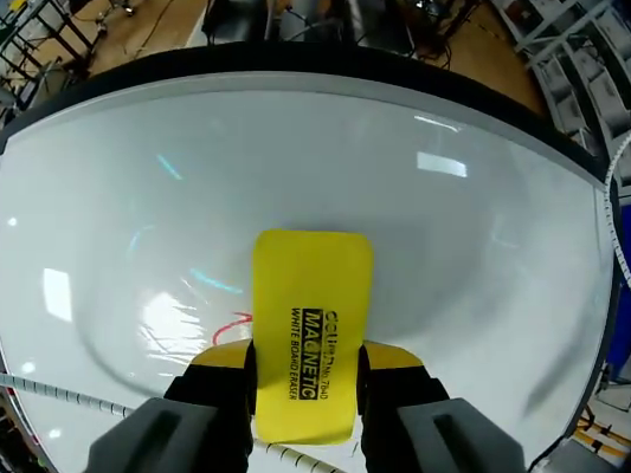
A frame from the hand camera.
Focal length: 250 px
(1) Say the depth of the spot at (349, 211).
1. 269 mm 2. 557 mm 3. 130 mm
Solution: 3.
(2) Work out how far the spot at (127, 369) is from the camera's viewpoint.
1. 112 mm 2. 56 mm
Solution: 1.
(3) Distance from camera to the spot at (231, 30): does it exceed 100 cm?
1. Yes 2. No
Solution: 2.
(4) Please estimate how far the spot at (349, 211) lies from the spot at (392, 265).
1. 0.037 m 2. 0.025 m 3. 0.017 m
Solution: 1.
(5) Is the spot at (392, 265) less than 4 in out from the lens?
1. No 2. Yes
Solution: 1.
